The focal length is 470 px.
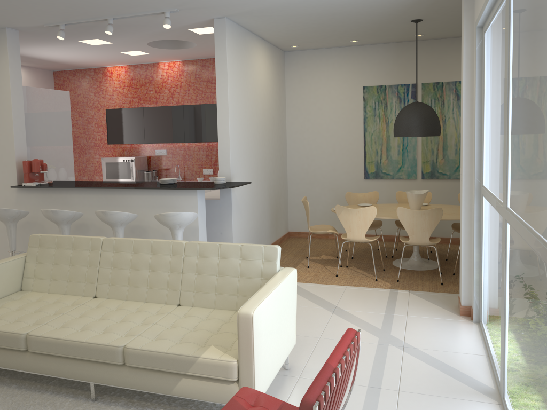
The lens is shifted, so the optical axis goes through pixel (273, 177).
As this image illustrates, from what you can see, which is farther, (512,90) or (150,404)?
(150,404)

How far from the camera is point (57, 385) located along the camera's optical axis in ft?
11.1

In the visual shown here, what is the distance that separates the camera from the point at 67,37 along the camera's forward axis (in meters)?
6.53

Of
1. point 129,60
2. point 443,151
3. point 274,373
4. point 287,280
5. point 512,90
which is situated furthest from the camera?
point 129,60

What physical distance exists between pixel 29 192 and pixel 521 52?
5709 millimetres

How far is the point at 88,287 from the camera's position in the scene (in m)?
3.97

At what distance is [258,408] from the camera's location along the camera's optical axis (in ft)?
7.82

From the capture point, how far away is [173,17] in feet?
18.5

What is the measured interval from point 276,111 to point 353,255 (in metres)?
2.57

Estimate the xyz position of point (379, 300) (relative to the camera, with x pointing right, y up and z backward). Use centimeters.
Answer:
(111, -130, -497)

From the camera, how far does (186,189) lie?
5.20 metres

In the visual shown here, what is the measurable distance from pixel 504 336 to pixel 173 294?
236 cm

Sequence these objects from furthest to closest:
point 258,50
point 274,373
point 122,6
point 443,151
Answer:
point 443,151 > point 258,50 > point 122,6 > point 274,373

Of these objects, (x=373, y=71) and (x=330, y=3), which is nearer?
(x=330, y=3)

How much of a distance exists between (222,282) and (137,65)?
6.42 metres

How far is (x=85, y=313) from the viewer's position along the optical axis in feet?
11.8

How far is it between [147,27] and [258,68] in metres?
1.60

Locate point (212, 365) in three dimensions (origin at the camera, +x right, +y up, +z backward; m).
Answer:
(-0.36, -1.12, -2.80)

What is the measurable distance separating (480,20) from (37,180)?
17.7ft

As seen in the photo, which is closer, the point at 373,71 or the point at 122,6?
the point at 122,6

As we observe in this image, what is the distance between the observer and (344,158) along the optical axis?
786cm

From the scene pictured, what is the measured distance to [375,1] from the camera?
5.17 m

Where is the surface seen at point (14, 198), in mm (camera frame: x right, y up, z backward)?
(-3333, -281, -6091)
